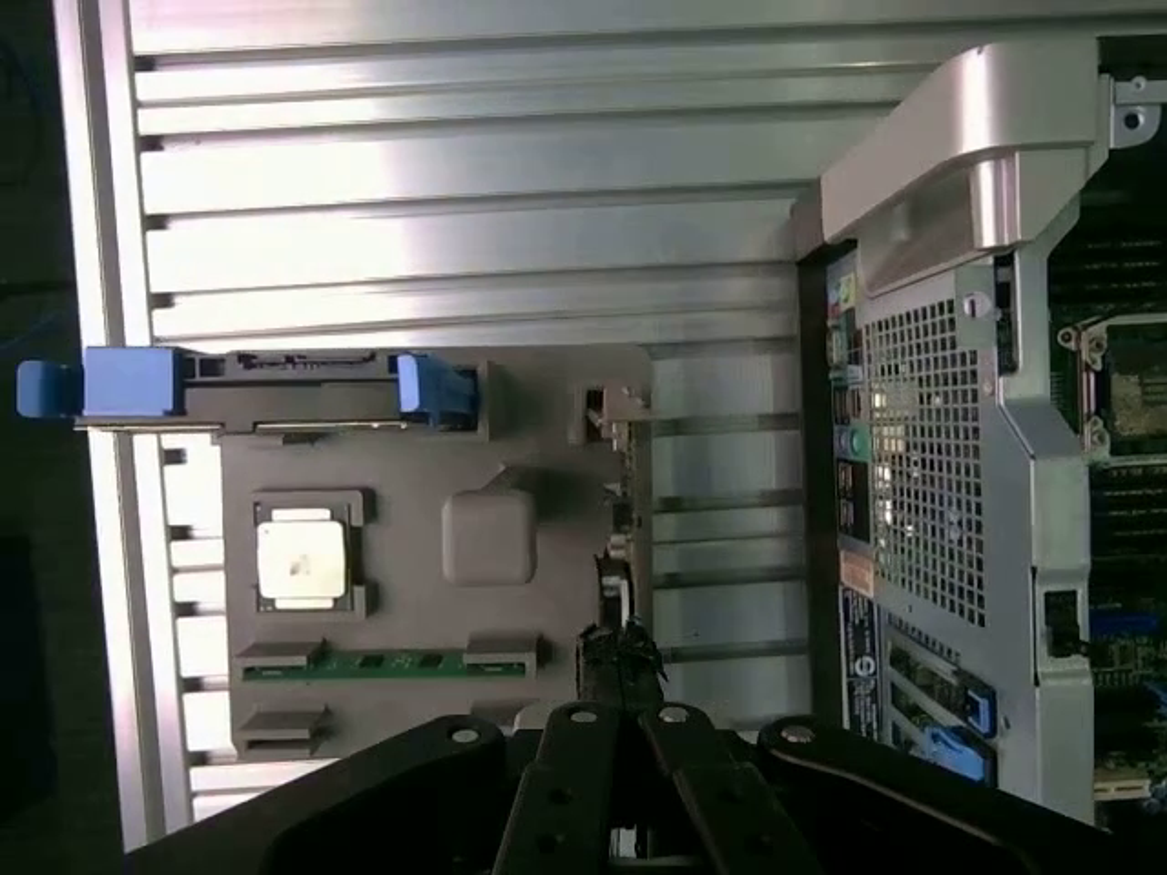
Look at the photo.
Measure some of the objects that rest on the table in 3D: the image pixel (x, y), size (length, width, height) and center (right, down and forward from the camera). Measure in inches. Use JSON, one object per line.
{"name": "silver computer case", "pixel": [952, 212], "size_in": [8.9, 2.3, 6.6], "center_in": [5.4, 0.0, 11.3]}

